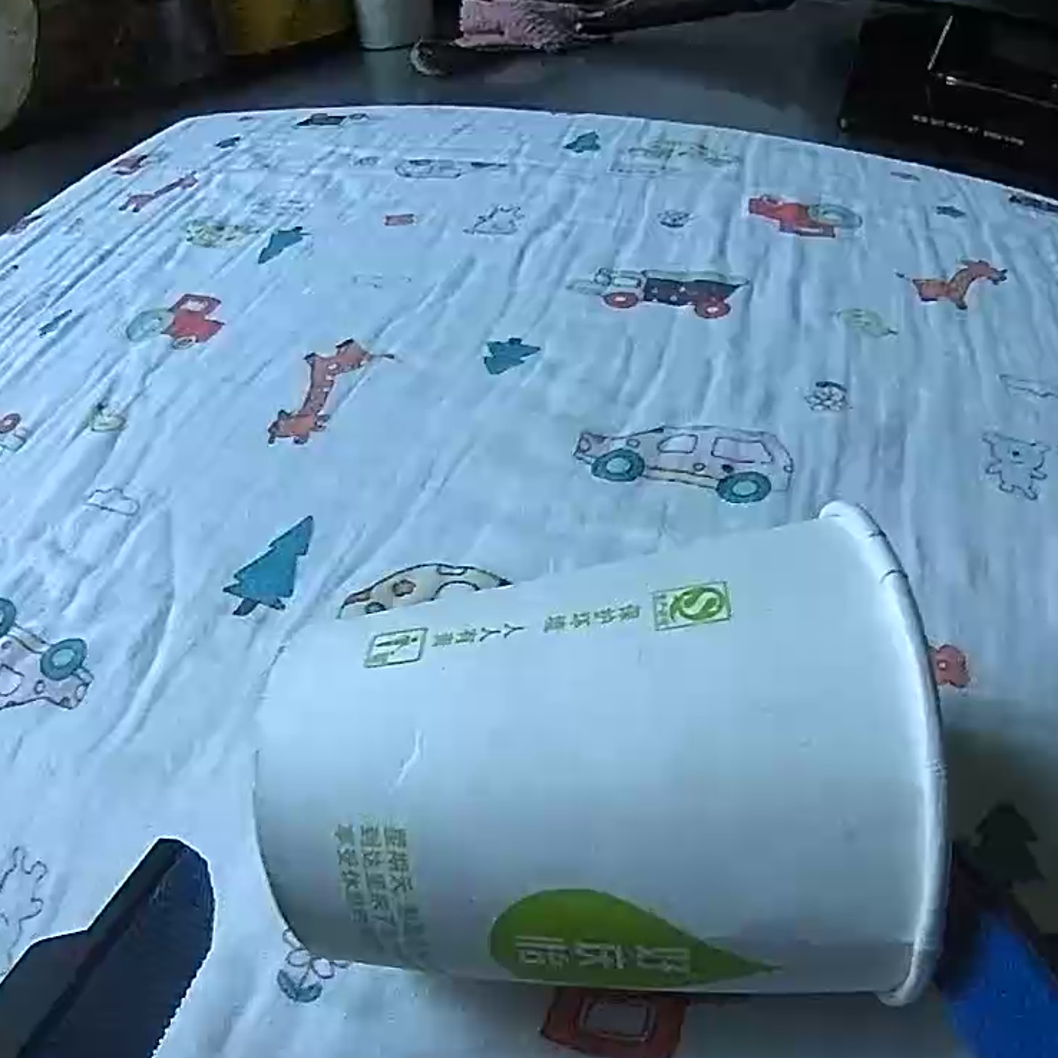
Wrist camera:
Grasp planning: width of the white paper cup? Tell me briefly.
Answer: I'd estimate 0.06 meters.
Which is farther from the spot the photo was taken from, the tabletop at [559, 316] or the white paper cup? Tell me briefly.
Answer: The tabletop lies farther out.
